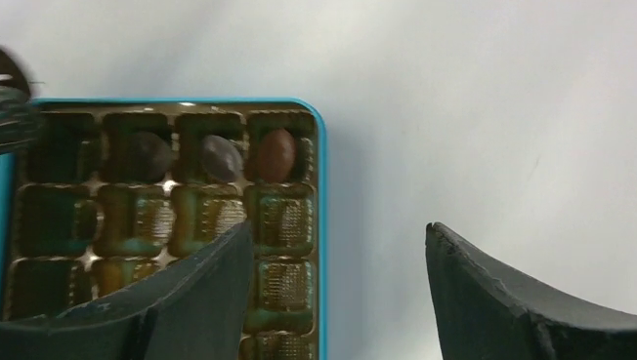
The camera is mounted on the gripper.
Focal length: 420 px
the spot at pixel (129, 82) z distance from camera (mm)	310
camera range to the spot at pixel (629, 179) (mm)	286
less depth (the spot at pixel (508, 112) vs the spot at pixel (213, 250))	spot at pixel (213, 250)
distance camera to the spot at pixel (272, 107) (mm)	235
depth to the spot at pixel (507, 45) (mm)	304
